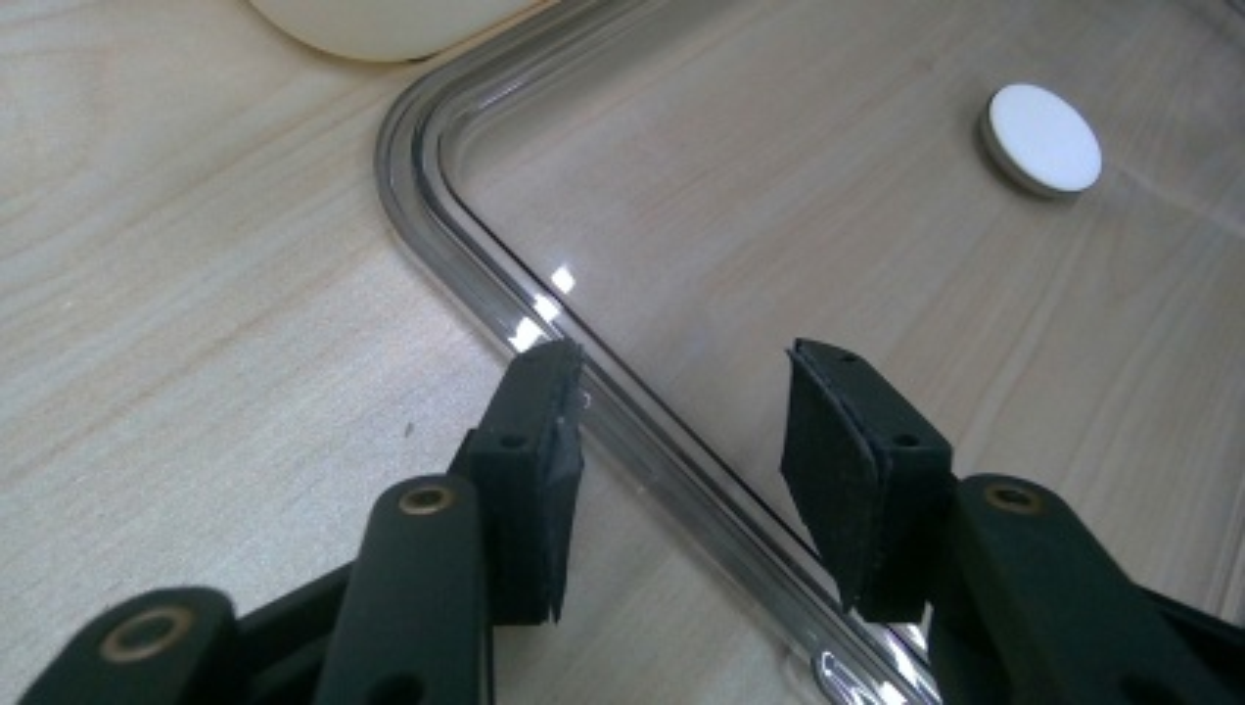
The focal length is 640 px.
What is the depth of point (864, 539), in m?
0.073
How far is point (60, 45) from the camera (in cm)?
11.6
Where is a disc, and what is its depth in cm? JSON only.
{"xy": [1040, 139], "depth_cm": 17.3}
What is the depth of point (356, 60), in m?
0.131
